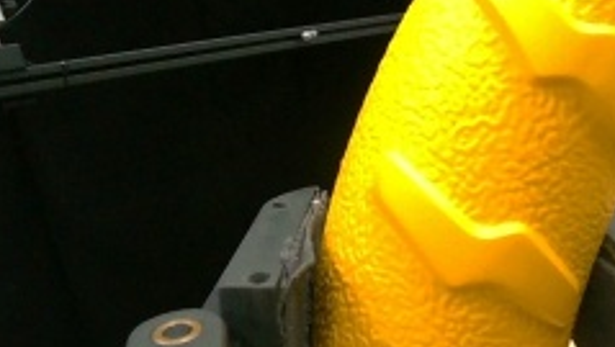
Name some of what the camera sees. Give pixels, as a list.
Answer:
- yellow ring (467, 232)

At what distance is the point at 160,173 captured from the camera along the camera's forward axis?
3.636 ft

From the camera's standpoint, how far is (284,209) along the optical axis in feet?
0.32

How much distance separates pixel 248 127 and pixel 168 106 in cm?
16.4

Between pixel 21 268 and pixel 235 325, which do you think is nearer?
pixel 235 325

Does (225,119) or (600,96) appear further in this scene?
(225,119)

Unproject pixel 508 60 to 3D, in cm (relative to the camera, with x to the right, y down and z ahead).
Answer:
(2.4, -1.4, 6.5)

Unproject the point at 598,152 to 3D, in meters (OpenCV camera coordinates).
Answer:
(0.036, -0.003, 0.065)

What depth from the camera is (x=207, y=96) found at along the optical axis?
1133 millimetres

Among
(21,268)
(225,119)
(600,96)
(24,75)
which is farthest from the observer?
(225,119)

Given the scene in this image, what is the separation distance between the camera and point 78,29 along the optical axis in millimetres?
995

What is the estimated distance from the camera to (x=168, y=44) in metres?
1.08

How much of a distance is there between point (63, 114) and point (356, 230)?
1.02 m

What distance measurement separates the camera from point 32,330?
40.47 inches

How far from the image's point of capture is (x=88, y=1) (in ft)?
3.28

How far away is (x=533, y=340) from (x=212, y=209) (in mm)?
1118

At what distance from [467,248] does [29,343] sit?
1118 millimetres

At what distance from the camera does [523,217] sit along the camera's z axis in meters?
0.07
